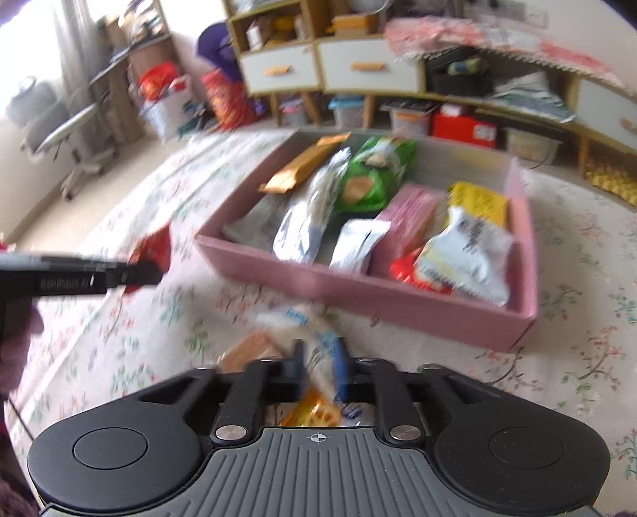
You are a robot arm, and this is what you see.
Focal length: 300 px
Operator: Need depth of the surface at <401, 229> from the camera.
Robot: Roughly 21.3 cm.
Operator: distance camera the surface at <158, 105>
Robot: Approximately 132.2 cm.
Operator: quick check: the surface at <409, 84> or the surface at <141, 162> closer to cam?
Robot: The closer one is the surface at <409, 84>.
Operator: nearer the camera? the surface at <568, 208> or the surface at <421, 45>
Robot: I'd say the surface at <568, 208>.
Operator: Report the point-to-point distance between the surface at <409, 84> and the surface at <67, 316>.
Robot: Estimated: 108.3 cm.
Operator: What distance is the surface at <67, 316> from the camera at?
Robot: I'd say 26.5 cm.
